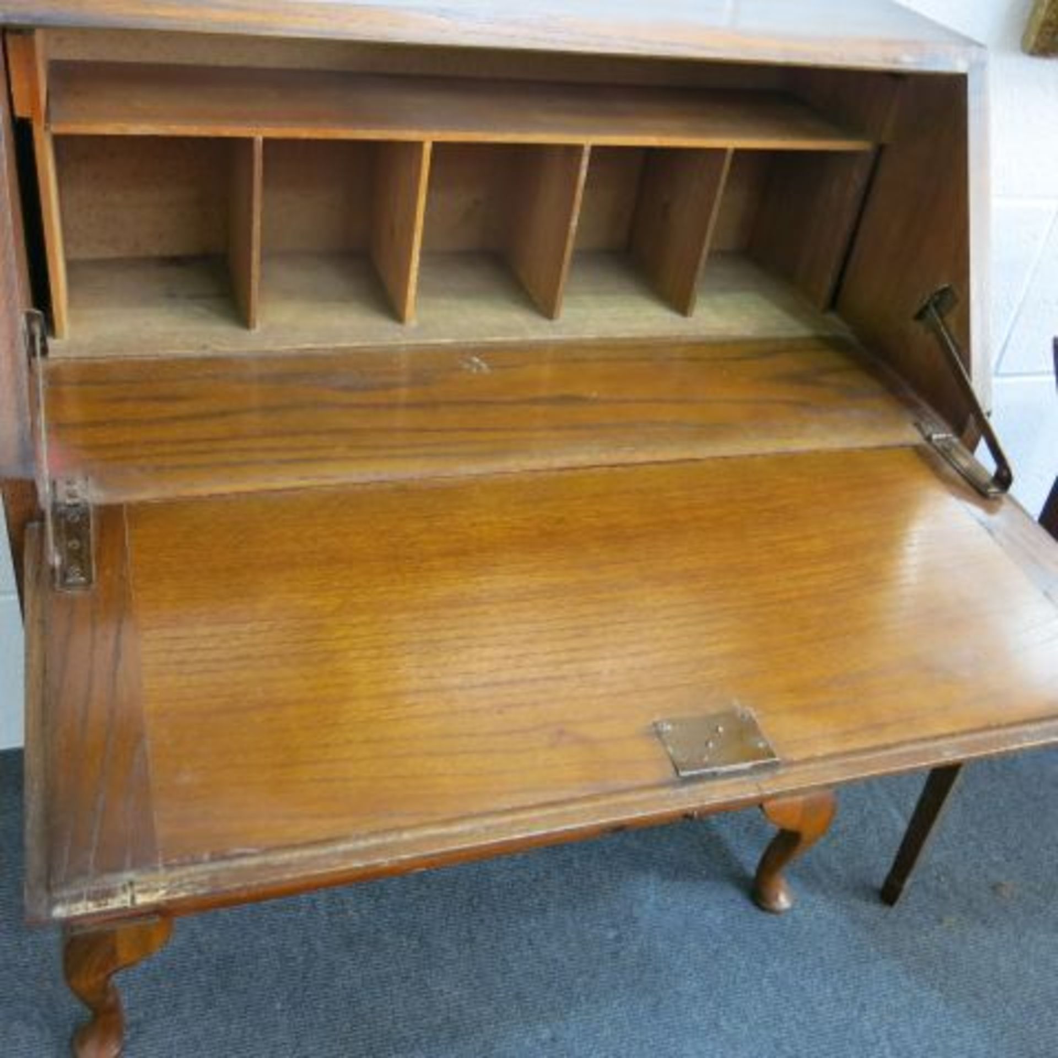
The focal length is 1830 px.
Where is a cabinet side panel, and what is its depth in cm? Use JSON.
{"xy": [919, 241], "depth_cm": 156.3}
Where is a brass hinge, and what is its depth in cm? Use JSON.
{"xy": [61, 489], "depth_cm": 131.6}
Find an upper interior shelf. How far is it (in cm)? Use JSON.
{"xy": [418, 107], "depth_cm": 145.3}
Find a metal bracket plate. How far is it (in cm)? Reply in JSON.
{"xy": [975, 408], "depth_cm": 148.7}
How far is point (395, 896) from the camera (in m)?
1.745
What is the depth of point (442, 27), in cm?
128.4
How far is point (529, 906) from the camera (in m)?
1.755
